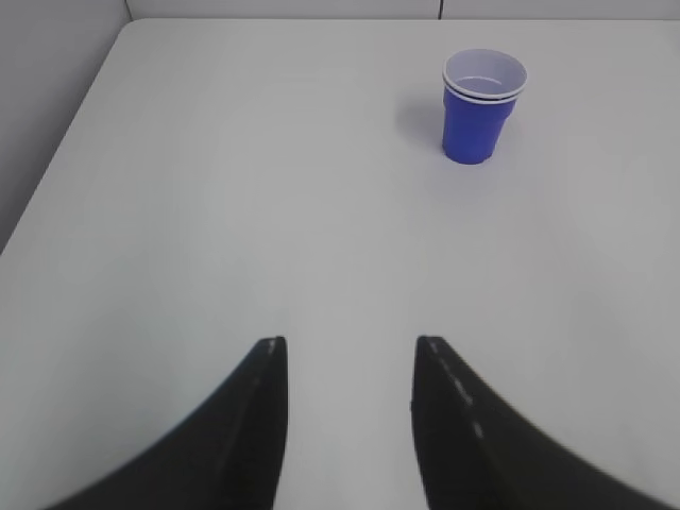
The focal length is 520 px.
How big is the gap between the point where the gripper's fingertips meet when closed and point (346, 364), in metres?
0.246

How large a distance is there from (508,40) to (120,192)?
0.469 m

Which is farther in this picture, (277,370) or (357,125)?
(357,125)

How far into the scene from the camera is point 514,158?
494mm

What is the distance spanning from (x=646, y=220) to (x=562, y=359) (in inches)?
6.48

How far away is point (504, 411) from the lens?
8.6cm

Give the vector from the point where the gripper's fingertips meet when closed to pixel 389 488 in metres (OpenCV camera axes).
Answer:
(0.026, 0.112, 0.190)

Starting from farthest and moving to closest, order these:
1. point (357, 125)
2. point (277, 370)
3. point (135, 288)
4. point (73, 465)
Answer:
1. point (357, 125)
2. point (135, 288)
3. point (73, 465)
4. point (277, 370)

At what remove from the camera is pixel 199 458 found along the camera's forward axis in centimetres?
7.2

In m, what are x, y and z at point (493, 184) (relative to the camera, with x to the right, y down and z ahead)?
(0.138, -0.048, 0.472)

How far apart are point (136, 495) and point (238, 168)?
0.440 m

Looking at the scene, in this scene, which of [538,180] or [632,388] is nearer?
[632,388]

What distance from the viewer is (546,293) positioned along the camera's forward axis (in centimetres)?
39.6

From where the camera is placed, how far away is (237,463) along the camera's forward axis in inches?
2.87

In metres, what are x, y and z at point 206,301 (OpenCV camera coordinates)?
(-0.100, 0.048, 0.394)

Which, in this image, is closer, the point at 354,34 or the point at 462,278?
the point at 462,278

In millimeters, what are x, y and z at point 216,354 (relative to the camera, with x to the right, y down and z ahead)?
(-87, 81, 366)

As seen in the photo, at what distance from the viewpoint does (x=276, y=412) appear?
0.104 meters

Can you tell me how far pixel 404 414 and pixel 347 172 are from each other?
0.753 ft

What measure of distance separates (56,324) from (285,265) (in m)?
0.170

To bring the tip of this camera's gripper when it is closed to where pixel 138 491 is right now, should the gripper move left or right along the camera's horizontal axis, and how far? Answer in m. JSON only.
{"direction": "left", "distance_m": 0.027}

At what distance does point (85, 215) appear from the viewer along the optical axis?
450 millimetres

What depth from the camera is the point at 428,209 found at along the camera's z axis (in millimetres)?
453

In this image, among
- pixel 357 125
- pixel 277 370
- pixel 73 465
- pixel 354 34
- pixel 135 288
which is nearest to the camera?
pixel 277 370

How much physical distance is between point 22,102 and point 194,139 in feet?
0.517

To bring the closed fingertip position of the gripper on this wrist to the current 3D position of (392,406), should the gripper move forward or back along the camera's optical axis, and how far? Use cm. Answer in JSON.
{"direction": "forward", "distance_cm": 22.1}

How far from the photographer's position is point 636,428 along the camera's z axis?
331 mm
